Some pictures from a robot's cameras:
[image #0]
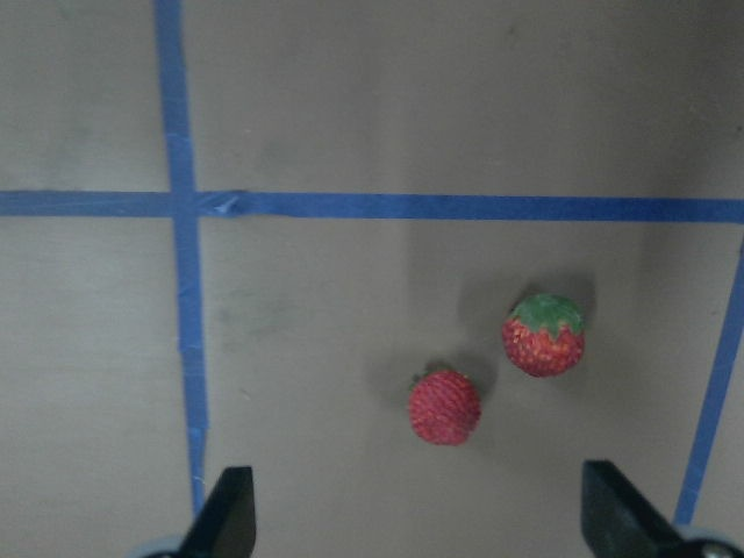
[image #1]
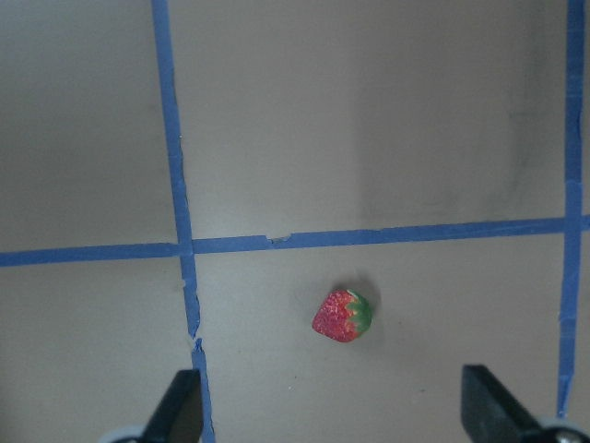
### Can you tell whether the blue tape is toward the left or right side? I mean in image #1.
right

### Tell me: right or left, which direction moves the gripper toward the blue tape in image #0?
right

